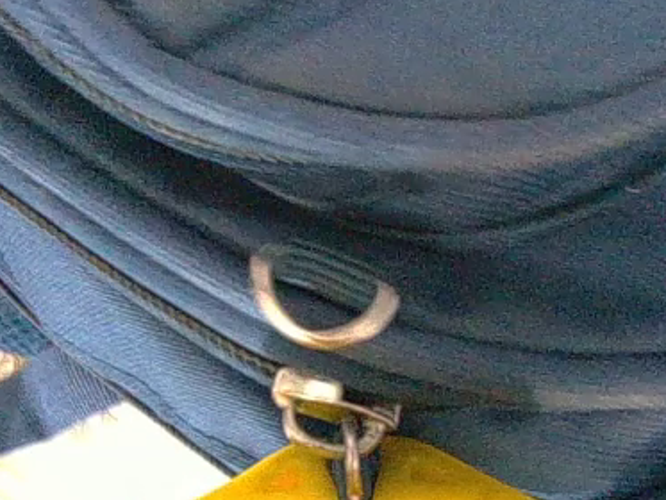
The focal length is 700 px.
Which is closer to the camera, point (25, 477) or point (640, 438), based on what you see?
point (640, 438)

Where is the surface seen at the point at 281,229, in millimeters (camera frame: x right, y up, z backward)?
(-6, 2, -83)

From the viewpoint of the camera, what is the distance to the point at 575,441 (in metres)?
0.092

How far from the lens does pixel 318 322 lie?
8.2 cm

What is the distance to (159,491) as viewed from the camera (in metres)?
0.206

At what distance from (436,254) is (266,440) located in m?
0.035

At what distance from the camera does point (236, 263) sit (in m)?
0.082

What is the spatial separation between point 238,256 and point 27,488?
17.1 centimetres

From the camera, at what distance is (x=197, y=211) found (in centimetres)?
8.2

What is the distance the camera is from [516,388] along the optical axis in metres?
0.084

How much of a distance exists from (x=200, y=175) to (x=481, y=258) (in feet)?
0.116

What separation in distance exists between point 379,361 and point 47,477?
0.170 metres

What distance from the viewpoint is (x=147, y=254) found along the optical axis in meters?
0.084

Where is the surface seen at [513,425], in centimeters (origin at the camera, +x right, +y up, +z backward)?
(2.4, -2.3, -9.2)

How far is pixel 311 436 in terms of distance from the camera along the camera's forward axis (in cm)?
8.6

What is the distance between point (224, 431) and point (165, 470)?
0.119 meters

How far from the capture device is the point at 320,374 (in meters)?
0.084

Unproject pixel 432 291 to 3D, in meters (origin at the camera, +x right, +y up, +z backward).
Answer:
(0.012, -0.005, -0.084)

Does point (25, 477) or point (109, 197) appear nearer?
point (109, 197)

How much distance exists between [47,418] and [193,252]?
0.161 m
